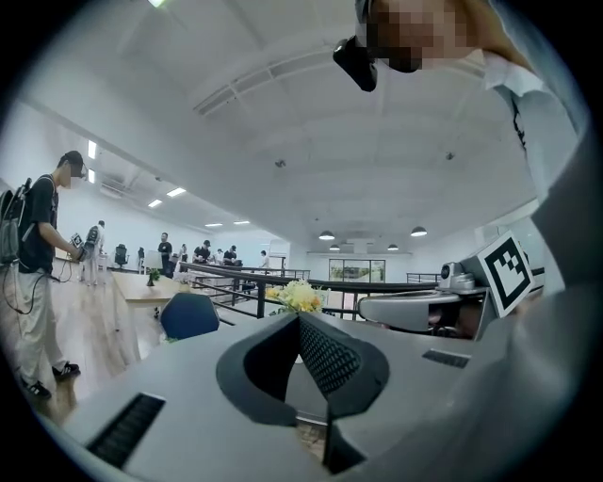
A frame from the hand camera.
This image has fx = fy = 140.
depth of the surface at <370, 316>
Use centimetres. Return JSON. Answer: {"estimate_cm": 12.2}
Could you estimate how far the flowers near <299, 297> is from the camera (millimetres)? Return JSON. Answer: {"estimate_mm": 442}
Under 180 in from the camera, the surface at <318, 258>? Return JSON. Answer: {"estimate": false}
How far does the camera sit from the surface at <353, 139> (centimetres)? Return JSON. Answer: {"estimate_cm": 243.8}
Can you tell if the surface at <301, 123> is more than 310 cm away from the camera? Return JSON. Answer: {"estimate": false}
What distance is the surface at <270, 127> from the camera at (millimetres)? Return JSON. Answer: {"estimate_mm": 2252}
